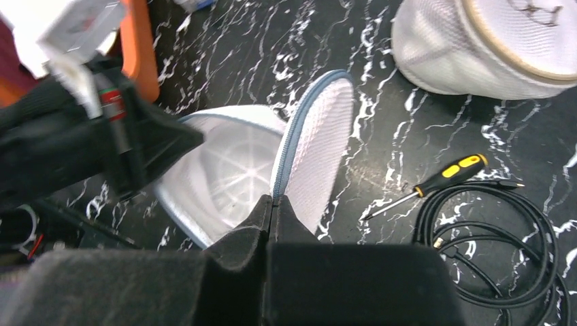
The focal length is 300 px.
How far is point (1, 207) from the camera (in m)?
0.172
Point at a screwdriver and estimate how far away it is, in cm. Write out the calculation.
Position in the image: (465, 166)
Opposite edges: (362, 219), (485, 158)
Span in pixels = sqrt((485 - 362)^2 + (219 - 158)^2) = 137 px
Real span ≈ 16.1 cm
Distance from the camera = focal length * real span / span in pixels = 300 * 16.1 / 137 = 35.3 cm
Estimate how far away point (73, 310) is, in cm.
2.9
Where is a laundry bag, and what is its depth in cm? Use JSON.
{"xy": [487, 47], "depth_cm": 26.5}
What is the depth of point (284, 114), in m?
0.421
